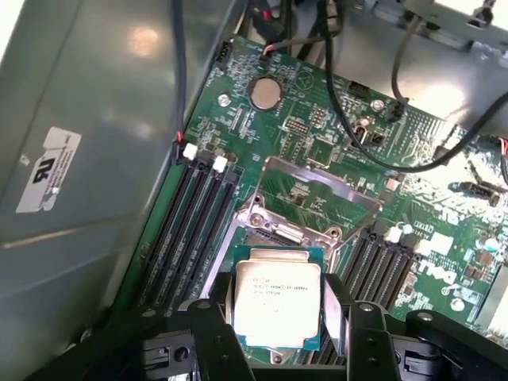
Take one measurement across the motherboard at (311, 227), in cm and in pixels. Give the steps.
True size: about 22.9 cm
Endpoints: (168, 171), (486, 295)
Size in pixels = sqrt((486 - 168)^2 + (295 - 171)^2) = 341 px
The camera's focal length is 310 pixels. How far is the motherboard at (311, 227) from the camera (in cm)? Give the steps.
Depth = focal length * true size / size in pixels = 310 * 22.9 / 341 = 20.8 cm
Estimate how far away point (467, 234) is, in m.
0.204
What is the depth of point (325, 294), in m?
0.144
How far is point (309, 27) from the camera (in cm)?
22.4
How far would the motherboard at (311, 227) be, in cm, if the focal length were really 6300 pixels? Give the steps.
Depth = focal length * true size / size in pixels = 6300 * 22.9 / 341 = 423.1 cm
